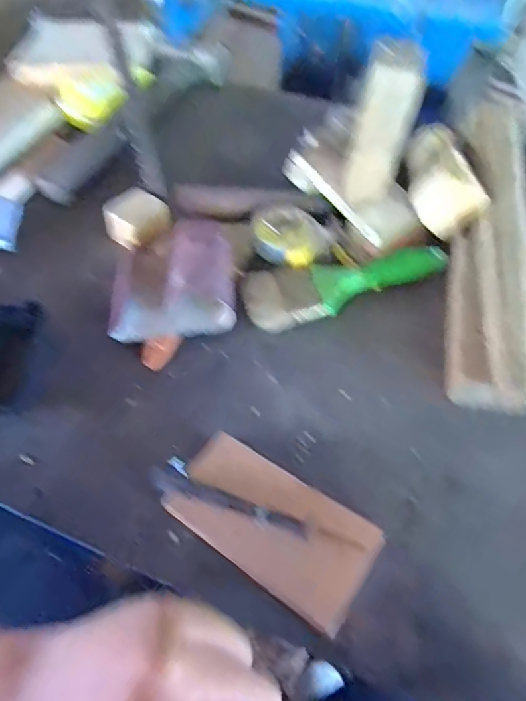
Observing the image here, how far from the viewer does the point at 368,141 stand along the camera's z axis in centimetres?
45.5

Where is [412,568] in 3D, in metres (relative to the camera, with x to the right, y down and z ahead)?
(0.101, 0.147, 0.345)

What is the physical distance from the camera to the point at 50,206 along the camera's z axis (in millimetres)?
560

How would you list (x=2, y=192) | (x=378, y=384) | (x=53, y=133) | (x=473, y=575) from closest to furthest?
(x=473, y=575)
(x=378, y=384)
(x=2, y=192)
(x=53, y=133)

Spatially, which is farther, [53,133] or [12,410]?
[53,133]

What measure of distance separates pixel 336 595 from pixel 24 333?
32.0 cm

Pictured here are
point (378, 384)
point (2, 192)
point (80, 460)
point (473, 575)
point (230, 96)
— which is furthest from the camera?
point (230, 96)

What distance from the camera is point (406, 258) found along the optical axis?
1.566 ft

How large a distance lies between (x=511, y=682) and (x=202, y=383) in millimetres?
287

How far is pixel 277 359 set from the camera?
0.44 metres

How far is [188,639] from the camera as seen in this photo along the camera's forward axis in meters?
0.18

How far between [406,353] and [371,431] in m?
0.08

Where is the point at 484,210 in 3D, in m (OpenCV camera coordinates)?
(0.197, -0.125, 0.456)

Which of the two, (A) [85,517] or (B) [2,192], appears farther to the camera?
(B) [2,192]

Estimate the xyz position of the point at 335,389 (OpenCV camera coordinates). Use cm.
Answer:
(6.0, 3.3, 42.4)

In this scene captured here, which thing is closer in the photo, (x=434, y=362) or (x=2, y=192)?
(x=434, y=362)

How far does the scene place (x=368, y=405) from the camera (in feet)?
1.37

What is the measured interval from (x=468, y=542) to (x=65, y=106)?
637 mm

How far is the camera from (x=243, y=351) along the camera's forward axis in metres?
0.44

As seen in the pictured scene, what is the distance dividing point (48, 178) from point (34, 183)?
16 mm

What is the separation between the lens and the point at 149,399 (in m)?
0.41

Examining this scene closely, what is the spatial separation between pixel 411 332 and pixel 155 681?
0.36 metres

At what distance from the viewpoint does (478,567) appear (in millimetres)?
341
